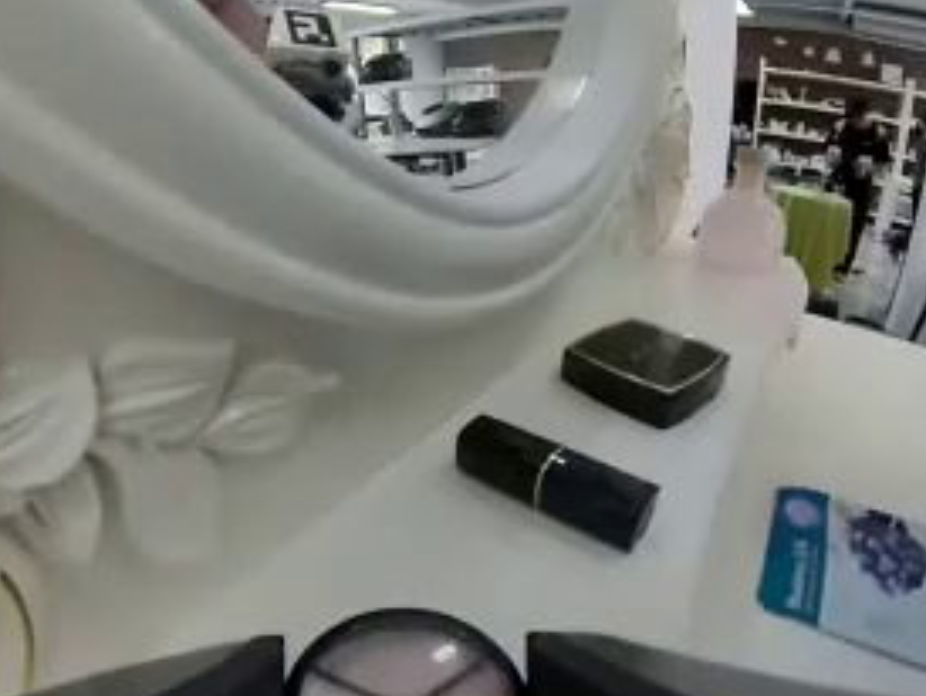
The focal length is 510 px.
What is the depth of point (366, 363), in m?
0.173
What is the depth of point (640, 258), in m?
0.396
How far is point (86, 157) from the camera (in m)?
0.078
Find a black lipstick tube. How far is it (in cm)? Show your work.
Location: (539, 474)
Edges: (457, 439), (646, 521)
Size in the image = sqrt((646 - 457)^2 + (521 - 439)^2) = 206 px
Physical size ≈ 7.4 cm
Depth = focal length * physical size / size in the image = 510 * 7.4 / 206 = 18.3 cm
